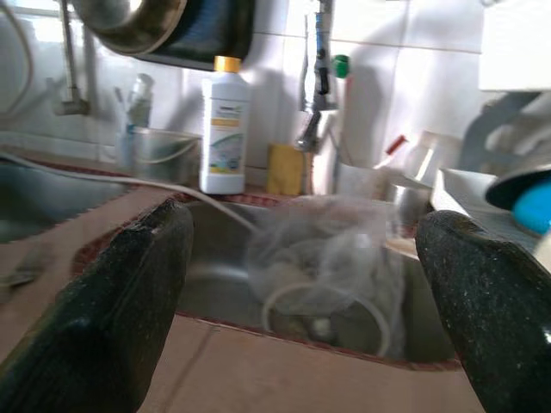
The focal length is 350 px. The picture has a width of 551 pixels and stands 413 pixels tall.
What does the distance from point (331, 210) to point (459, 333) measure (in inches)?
19.81

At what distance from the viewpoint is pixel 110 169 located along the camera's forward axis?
677mm

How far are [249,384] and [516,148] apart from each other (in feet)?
1.78

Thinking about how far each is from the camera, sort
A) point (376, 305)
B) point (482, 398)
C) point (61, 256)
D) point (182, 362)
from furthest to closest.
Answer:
point (376, 305), point (61, 256), point (182, 362), point (482, 398)

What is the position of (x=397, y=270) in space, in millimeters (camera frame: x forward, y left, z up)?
(466, -164, -94)

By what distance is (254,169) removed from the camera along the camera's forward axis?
0.67 metres

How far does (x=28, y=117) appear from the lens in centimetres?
74.4

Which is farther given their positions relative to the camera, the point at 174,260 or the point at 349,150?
the point at 349,150

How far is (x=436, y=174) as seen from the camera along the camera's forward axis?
0.53 m

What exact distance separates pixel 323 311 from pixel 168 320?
44.0cm

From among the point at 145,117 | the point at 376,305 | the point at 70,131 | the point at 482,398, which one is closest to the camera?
the point at 482,398

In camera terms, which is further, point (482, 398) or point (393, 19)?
point (393, 19)

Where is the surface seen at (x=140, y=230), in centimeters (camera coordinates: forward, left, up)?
(7.4, 2.9, -0.6)

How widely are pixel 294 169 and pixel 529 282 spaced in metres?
0.56

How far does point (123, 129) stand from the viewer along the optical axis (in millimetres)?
633

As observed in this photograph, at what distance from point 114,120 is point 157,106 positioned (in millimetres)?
106

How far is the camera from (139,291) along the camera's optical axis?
0.209 feet

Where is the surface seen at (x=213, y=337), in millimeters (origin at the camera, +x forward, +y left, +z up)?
(272, 49, -108)

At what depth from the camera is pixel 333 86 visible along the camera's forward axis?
1.376 ft

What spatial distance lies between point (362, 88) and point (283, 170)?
195mm

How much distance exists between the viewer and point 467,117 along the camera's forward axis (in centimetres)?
57.0

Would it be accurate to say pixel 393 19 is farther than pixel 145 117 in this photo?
No

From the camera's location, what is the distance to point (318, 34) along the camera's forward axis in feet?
1.34
